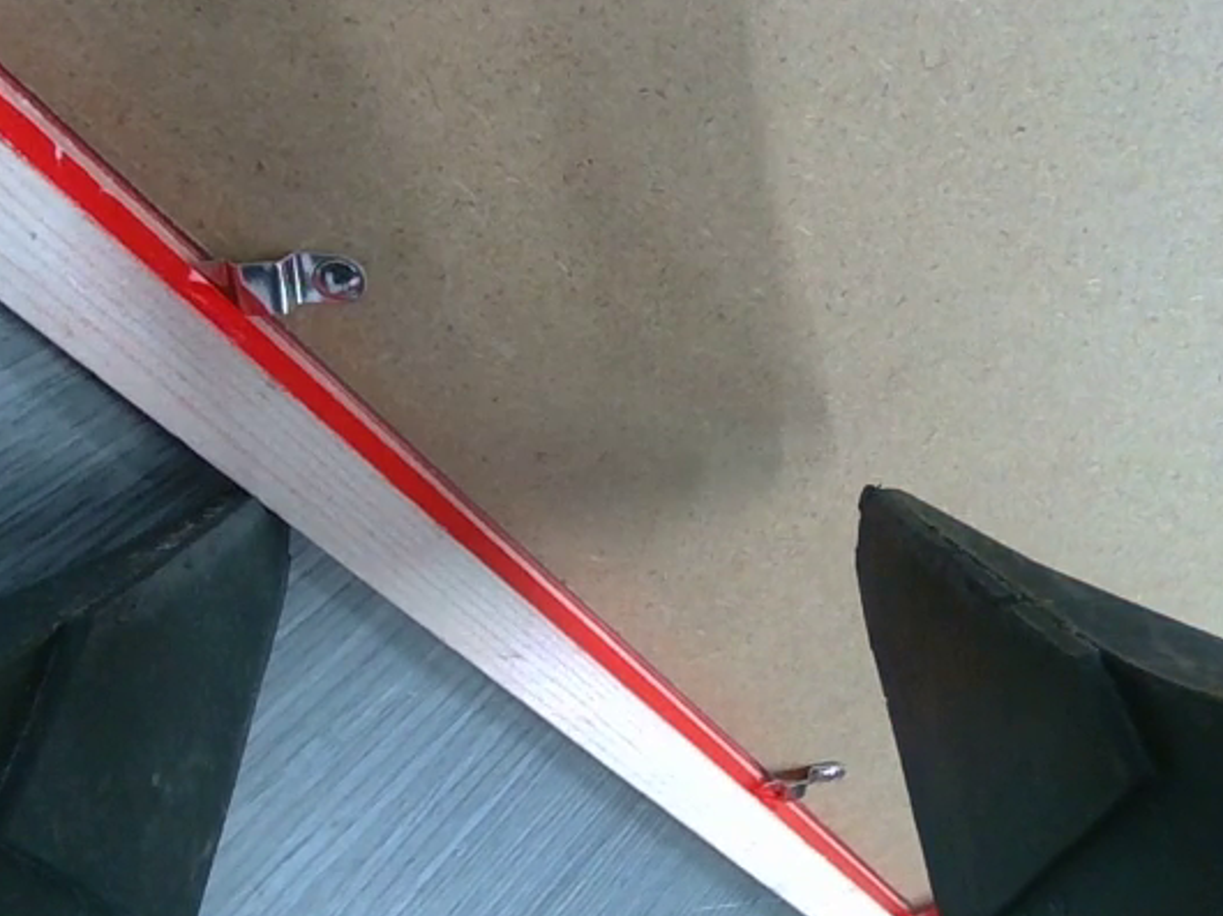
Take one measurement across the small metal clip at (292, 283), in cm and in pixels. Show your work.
Actual span ~ 1.8 cm
Opposite edges: (234, 293), (364, 272)
Span in the image = sqrt((364 - 234)**2 + (293 - 272)**2) = 132 px
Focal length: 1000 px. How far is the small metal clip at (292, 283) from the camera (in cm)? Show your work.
Distance = focal length * actual span / span in the image = 1000 * 1.8 / 132 = 13.6 cm
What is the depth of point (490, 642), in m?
0.169
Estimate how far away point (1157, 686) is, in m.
0.072
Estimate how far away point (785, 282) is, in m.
0.162
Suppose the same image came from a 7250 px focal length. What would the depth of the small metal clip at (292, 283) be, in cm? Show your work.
Distance = focal length * actual span / span in the image = 7250 * 1.8 / 132 = 98.9 cm
